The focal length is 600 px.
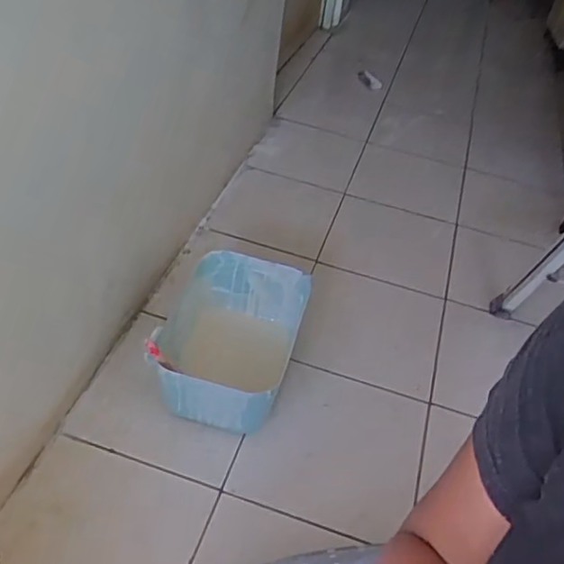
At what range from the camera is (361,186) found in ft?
5.732

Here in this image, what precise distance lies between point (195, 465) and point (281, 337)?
1.041 feet

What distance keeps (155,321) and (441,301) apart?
0.672m

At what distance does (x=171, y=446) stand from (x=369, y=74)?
6.260 ft

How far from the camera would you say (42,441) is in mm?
974

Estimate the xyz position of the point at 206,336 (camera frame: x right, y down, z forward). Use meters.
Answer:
(-0.143, 0.104, 1.141)

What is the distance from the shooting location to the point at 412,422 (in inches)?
44.61

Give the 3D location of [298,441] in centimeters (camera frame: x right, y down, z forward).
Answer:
(2.9, 28.2, 105.8)

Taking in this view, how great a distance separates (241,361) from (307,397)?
141 mm

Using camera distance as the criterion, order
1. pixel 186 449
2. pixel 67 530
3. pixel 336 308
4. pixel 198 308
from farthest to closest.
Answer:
pixel 336 308, pixel 198 308, pixel 186 449, pixel 67 530

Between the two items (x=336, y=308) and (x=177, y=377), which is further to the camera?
(x=336, y=308)

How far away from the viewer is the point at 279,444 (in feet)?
3.432

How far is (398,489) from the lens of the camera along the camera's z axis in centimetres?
102.6

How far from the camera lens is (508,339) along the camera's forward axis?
4.341 ft

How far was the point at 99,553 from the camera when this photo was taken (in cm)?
87.6

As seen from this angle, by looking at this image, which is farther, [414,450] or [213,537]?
[414,450]

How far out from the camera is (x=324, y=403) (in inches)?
44.38

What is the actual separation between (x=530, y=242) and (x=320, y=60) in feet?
4.016

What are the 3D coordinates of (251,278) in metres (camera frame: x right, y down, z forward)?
(-0.060, -0.006, 1.192)

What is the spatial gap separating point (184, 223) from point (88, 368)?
50.2cm

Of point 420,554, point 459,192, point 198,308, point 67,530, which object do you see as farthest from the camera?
point 459,192

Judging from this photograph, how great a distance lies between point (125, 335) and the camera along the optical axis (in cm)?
114.7

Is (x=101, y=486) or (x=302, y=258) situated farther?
(x=302, y=258)
